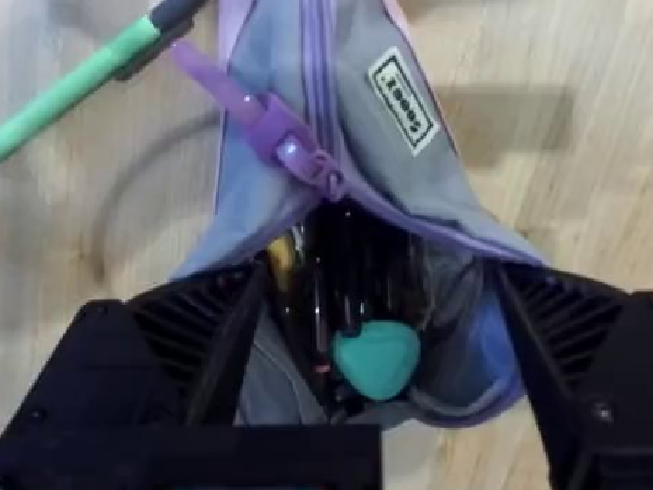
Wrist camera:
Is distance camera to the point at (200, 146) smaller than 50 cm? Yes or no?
Yes
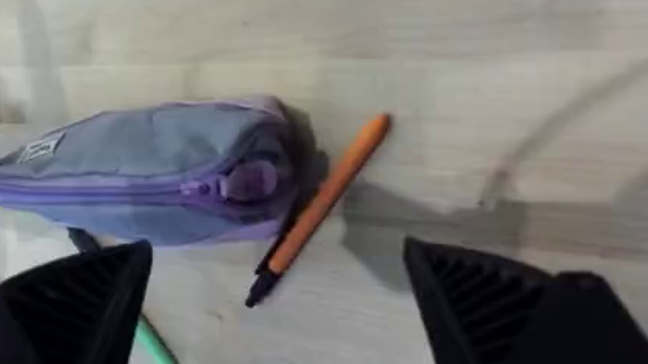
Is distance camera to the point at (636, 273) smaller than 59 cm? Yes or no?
Yes
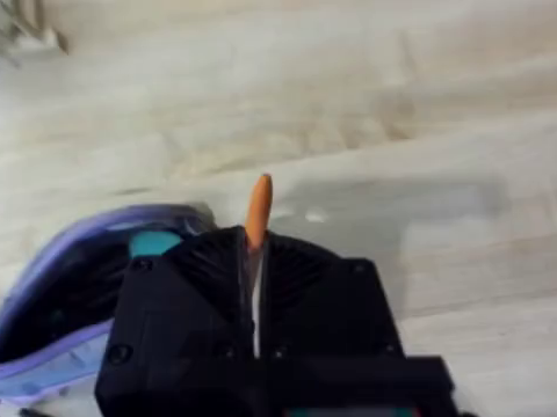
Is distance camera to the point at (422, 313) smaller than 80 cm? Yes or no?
Yes
